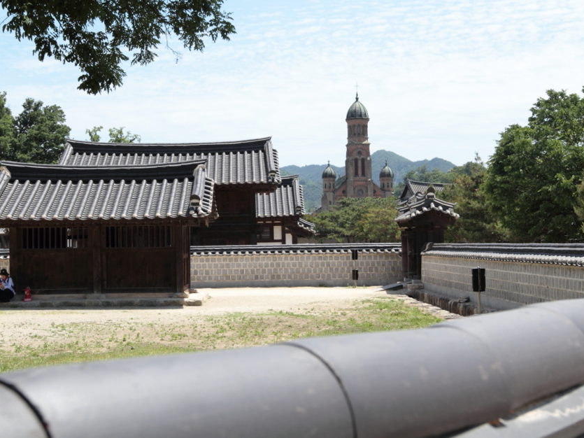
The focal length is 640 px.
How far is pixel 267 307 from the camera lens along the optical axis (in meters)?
16.5

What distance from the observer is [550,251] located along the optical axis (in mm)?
11265

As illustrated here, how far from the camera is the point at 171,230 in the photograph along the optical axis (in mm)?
17636

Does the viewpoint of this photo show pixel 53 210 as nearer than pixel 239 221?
Yes

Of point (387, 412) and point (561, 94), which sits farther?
point (561, 94)

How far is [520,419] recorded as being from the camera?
2.20 metres

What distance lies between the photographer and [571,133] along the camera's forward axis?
28.2m

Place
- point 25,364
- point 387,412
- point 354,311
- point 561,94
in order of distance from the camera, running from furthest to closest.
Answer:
1. point 561,94
2. point 354,311
3. point 25,364
4. point 387,412

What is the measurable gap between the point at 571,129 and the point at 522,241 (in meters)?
5.78

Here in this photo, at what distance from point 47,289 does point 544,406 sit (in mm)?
17135

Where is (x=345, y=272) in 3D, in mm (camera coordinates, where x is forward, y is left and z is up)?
(24852, -2055, -2068)

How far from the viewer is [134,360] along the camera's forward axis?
1.62 meters

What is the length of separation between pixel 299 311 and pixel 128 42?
324 inches

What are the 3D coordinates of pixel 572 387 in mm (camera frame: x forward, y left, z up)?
(2472, -1086, -651)

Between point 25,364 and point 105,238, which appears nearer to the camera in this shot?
point 25,364

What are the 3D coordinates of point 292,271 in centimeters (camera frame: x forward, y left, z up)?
(2485, -3, -204)

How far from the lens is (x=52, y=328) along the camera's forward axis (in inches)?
494

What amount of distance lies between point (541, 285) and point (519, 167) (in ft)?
61.8

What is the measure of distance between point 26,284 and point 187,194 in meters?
4.97

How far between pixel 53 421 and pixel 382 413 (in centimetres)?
85

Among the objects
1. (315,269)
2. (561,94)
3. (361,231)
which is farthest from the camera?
(361,231)

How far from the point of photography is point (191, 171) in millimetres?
18425

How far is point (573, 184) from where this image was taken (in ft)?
85.6
